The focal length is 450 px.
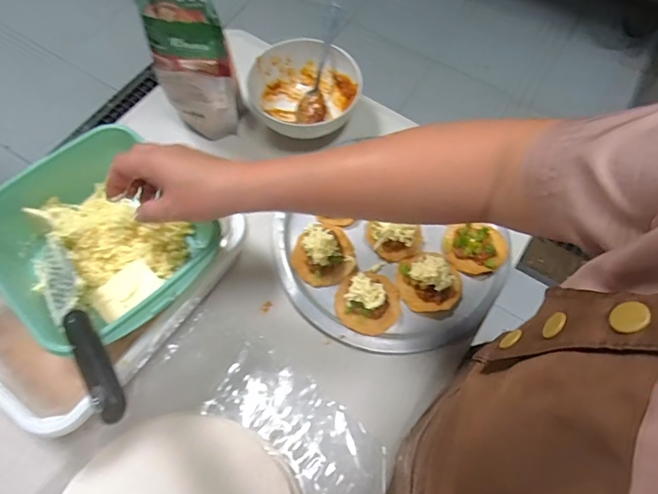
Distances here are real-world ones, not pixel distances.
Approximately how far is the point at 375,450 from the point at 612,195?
371mm

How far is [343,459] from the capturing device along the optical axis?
491mm

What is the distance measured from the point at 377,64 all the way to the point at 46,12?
1545mm

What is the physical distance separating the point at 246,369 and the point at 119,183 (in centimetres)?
26.2

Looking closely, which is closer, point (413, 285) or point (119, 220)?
point (119, 220)

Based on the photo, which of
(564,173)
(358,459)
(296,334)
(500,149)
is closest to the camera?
(564,173)

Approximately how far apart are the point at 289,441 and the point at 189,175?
1.019 feet

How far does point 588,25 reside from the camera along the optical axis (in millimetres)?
1917

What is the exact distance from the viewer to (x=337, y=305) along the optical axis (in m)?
0.566

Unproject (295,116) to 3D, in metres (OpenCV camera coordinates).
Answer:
(-0.051, -0.198, 0.682)

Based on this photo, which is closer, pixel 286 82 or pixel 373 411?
pixel 373 411

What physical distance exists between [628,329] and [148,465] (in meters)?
0.469

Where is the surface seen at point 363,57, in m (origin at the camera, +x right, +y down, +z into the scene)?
(0.150, -0.819, 1.944)

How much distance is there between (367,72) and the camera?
1.987 metres

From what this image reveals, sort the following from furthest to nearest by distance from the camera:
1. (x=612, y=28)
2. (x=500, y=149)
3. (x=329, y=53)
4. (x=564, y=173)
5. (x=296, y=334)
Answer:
(x=612, y=28)
(x=329, y=53)
(x=296, y=334)
(x=500, y=149)
(x=564, y=173)

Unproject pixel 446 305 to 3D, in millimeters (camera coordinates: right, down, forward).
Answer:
(147, 73, 563)

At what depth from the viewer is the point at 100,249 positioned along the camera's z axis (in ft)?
1.574

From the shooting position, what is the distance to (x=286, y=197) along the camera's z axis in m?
0.364

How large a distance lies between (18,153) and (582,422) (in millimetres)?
2055

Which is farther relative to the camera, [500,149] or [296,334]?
[296,334]

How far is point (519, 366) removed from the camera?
23.9 centimetres

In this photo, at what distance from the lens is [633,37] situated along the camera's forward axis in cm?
190.9

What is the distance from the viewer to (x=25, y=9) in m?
2.029
